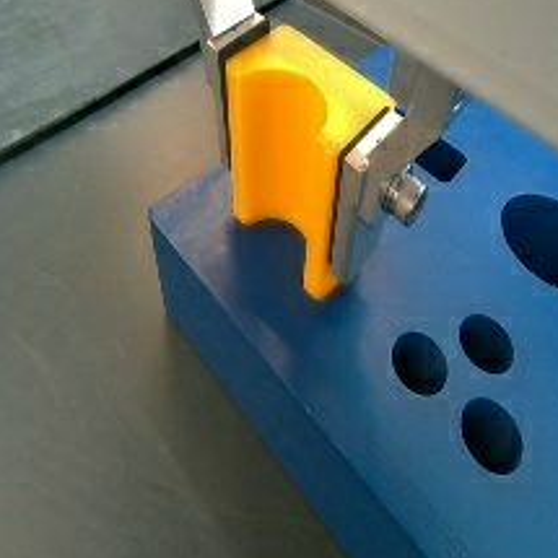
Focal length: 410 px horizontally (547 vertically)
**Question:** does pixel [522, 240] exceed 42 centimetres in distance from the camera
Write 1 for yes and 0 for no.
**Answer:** 0

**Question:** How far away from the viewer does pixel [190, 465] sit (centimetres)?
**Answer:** 16.3 centimetres.

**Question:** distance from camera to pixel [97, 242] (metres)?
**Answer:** 0.216 metres.

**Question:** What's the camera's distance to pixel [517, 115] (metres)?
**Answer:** 0.064 metres.

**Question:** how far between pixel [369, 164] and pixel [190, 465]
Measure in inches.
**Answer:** 4.5 inches.

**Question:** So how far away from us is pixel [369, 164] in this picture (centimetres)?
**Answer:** 10.5 centimetres.

